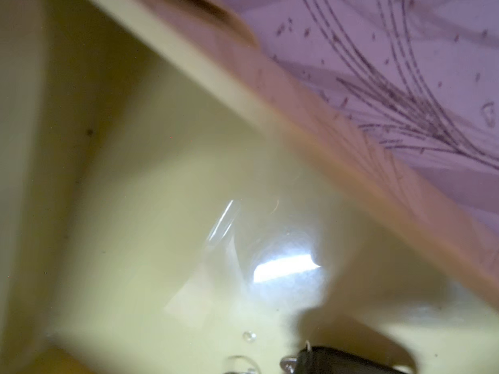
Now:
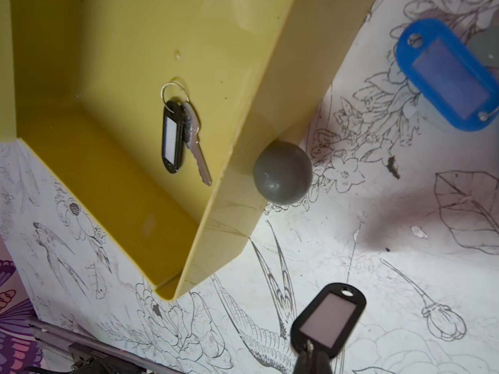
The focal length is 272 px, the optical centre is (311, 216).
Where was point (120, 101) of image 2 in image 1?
[131, 354]
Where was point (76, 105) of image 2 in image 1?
[45, 347]
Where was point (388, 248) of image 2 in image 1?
out of view
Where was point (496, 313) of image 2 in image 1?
out of view
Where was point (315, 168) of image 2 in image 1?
out of view
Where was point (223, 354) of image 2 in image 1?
out of view
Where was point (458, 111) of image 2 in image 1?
out of view
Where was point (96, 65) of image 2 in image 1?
[85, 307]
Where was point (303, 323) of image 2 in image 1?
out of view
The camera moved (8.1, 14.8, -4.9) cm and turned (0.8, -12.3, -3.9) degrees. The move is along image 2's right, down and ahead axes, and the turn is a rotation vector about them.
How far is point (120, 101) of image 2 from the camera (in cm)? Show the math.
In image 1: (131, 354)
Lens distortion: small, but non-square pixels can throw off triangulation
Depth: about 21.1 cm
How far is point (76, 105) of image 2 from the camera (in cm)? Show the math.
In image 1: (45, 347)
Lens distortion: small, but non-square pixels can throw off triangulation
Depth: about 22.8 cm
